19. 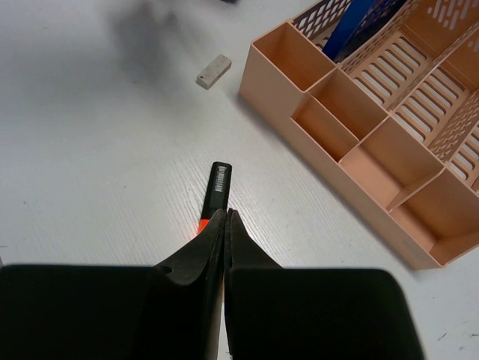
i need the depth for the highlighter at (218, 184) Approximately 33.8 centimetres
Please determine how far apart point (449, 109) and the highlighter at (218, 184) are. Approximately 39.6 centimetres
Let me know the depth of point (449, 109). Approximately 45.9 centimetres
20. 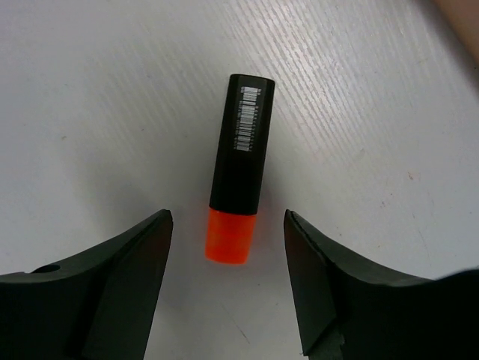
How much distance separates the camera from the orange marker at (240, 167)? Approximately 15.8 centimetres
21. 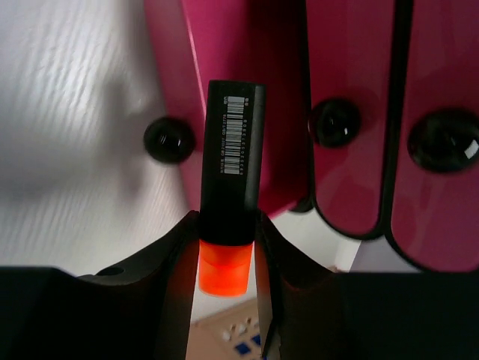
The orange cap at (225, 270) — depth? Approximately 13.2 centimetres
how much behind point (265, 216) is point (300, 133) Approximately 13.7 centimetres
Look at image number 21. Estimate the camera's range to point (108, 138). Approximately 18.0 centimetres
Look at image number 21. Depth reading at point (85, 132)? Approximately 17.0 centimetres
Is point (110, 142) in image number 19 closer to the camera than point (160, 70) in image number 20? No
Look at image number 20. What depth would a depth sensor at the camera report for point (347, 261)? Approximately 8.4 centimetres
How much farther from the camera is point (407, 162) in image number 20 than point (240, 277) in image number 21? 3.2 centimetres
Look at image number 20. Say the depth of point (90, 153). Approximately 17.1 centimetres
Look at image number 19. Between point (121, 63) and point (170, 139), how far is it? Approximately 13.1 centimetres
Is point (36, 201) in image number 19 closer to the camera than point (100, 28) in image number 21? No
